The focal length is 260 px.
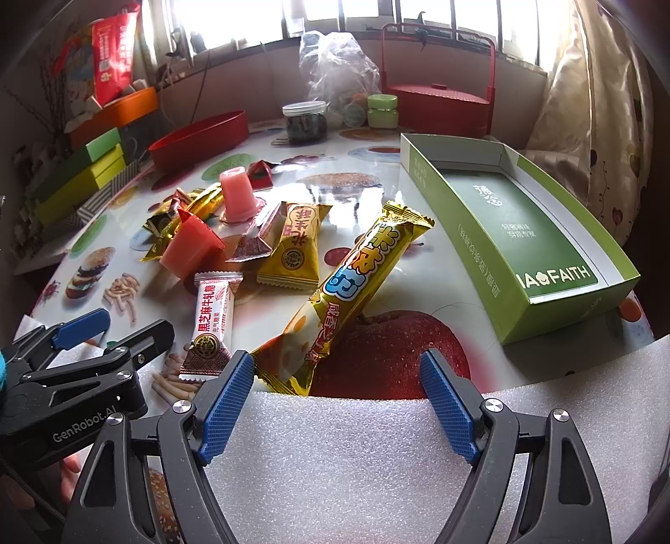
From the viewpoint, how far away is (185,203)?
0.223 meters

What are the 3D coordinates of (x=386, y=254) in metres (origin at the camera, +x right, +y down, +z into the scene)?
(0.028, -0.016, 0.135)

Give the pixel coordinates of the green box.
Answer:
[557,309]

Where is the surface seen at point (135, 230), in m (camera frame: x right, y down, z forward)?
(-0.247, -0.067, 0.245)

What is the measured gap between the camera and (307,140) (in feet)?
1.183

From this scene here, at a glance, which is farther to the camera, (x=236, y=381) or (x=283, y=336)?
(x=283, y=336)

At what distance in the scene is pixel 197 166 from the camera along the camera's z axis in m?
0.356

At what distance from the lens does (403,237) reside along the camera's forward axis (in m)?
0.141

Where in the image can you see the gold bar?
(356, 288)

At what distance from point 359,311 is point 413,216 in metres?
0.069

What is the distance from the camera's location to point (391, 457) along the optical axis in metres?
0.088

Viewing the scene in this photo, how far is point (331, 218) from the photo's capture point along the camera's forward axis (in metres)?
0.206

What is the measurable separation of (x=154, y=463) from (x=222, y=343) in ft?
0.278

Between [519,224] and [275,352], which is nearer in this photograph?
[275,352]

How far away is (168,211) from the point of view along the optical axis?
20.1 cm

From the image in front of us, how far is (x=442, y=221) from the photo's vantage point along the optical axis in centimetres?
18.6

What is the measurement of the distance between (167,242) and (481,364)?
237 mm

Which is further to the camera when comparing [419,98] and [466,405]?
[419,98]

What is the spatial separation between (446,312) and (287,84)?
2.154 feet
